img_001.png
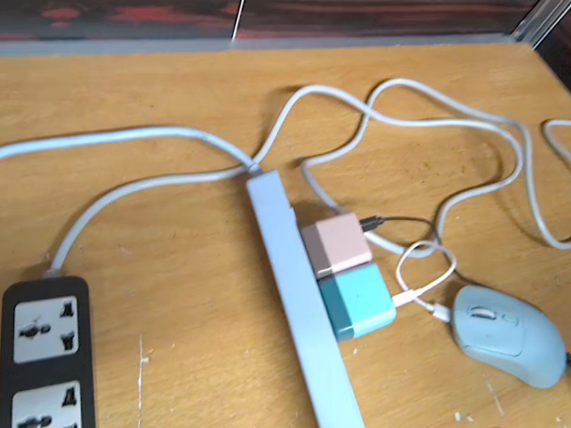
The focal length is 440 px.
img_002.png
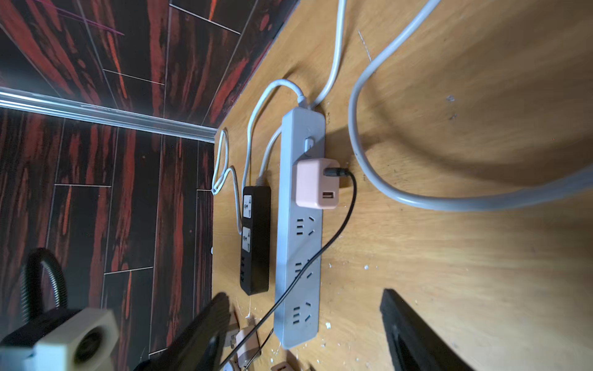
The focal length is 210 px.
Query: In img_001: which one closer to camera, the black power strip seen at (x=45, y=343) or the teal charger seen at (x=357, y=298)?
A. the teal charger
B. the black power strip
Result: B. the black power strip
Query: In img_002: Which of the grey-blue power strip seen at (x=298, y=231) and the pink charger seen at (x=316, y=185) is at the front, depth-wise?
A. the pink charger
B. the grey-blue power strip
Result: A. the pink charger
